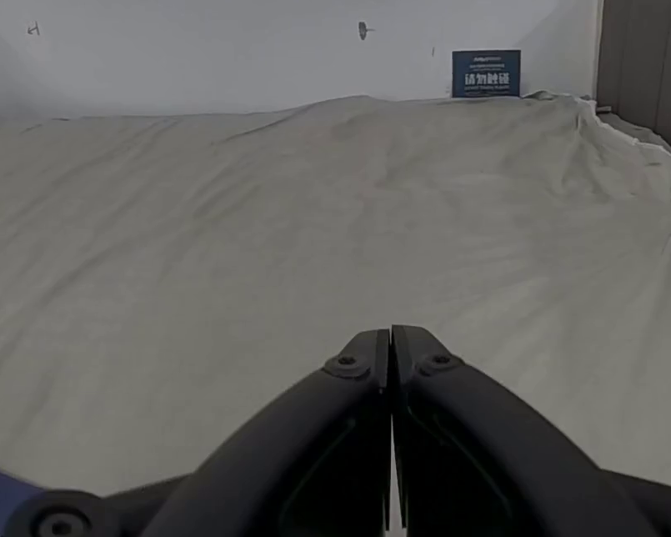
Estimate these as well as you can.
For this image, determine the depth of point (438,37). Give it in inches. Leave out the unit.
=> 40.7
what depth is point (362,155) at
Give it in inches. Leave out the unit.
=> 32.4
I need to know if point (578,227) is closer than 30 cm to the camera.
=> No.
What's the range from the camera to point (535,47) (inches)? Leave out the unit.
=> 40.0
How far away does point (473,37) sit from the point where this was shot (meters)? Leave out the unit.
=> 1.021
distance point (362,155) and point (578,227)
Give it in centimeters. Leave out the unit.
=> 40.4
